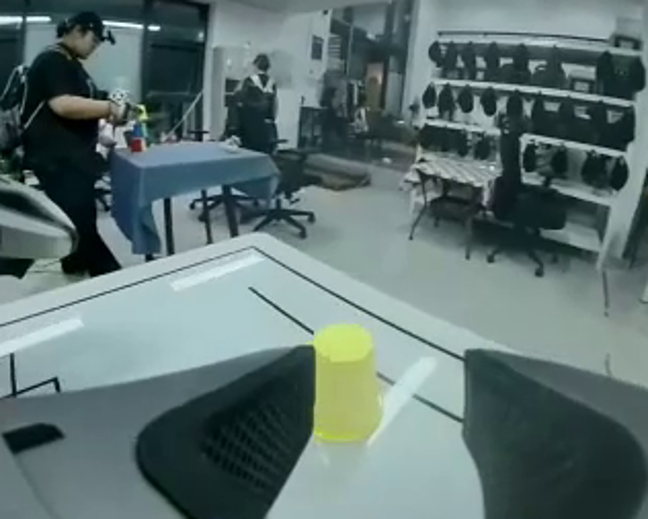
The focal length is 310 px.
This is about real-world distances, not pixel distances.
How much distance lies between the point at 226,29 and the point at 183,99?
1.279 meters

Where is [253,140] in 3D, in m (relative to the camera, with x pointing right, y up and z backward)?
(-0.512, 0.804, -2.060)

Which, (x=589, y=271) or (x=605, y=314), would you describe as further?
(x=589, y=271)

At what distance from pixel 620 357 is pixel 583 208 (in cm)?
192.7

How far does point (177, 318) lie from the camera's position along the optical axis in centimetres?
37.1

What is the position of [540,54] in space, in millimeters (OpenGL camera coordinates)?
(1772, 1696, -1816)

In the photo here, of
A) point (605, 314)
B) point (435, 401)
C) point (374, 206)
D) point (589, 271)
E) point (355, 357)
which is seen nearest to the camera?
point (355, 357)

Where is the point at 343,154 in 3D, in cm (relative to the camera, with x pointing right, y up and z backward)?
(29.4, 174.8, -500.3)

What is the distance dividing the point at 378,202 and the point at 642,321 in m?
2.791

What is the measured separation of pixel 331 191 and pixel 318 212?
80.1 cm

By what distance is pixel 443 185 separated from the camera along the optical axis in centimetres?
267.1

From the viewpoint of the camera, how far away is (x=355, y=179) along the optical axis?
4.118m

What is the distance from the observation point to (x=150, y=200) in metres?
1.308

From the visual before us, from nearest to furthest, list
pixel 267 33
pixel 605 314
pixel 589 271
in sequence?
pixel 605 314
pixel 589 271
pixel 267 33

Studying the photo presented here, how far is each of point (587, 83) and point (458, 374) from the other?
2932 mm

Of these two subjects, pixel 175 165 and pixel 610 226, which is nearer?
pixel 175 165

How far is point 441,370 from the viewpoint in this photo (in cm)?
30.2

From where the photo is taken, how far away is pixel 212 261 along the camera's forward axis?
500 mm

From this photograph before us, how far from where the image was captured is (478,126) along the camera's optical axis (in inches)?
94.82

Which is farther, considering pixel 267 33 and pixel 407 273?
pixel 267 33

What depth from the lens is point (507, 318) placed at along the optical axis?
5.234ft

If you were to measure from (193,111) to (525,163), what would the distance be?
4.769 meters

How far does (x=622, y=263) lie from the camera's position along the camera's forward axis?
2066mm
